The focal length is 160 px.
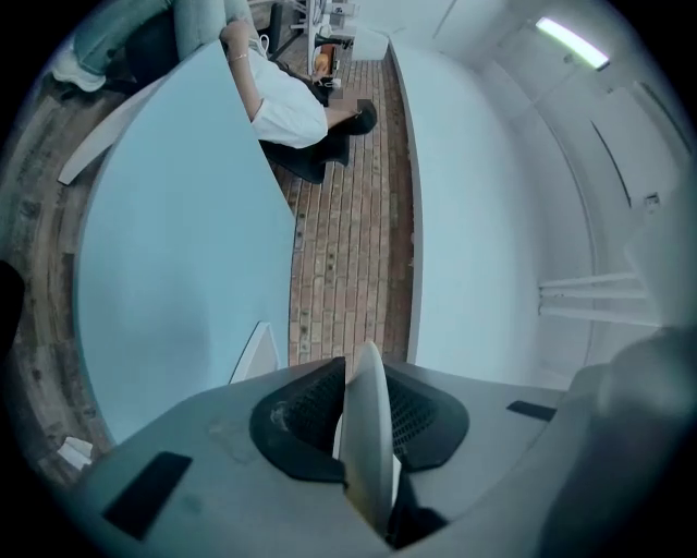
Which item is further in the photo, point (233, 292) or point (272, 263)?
point (272, 263)

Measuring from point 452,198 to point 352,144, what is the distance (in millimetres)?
738

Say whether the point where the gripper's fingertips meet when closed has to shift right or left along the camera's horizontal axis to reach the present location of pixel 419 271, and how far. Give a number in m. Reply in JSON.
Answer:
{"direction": "right", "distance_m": 0.353}

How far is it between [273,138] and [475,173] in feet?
4.183

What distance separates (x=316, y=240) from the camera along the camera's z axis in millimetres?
865

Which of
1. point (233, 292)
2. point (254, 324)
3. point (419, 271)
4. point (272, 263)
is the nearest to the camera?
point (233, 292)

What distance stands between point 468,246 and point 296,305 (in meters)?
1.043

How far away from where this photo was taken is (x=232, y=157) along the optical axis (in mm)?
229

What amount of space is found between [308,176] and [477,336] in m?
1.301

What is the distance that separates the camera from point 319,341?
84.6 centimetres

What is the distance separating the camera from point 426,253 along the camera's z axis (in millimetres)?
809

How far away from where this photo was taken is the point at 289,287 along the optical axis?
32.00 inches

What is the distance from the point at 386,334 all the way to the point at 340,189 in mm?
886

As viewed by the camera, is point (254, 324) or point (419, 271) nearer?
point (254, 324)

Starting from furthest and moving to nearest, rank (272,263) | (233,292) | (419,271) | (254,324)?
(419,271), (272,263), (254,324), (233,292)

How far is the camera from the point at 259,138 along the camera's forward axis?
41.6 cm

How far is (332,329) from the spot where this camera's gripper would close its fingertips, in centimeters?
79.2

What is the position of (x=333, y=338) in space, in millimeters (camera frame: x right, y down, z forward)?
(-95, 332, 859)

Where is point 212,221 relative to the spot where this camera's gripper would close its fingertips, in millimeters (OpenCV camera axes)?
(-240, -147, 111)

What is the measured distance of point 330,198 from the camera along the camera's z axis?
0.886 m

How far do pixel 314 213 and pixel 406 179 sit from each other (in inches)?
25.50

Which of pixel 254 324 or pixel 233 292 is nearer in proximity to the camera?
pixel 233 292

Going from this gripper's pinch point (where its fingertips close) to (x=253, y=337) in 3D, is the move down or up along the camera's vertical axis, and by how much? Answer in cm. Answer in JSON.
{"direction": "down", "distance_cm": 10.9}

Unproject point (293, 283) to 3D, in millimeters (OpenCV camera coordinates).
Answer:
(-304, 34, 836)

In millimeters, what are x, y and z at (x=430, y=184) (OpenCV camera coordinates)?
(465, -544, 836)

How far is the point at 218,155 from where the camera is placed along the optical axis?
0.623ft

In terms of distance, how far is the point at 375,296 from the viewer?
35.56 inches
